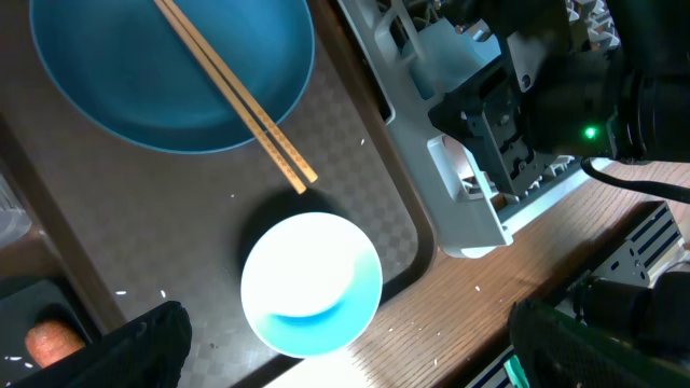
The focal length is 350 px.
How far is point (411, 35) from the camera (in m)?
0.292
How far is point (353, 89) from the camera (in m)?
0.363
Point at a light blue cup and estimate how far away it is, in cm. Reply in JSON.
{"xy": [309, 335], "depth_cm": 31.6}
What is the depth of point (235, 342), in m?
0.316
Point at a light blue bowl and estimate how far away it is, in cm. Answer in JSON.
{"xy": [123, 68], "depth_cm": 29.7}
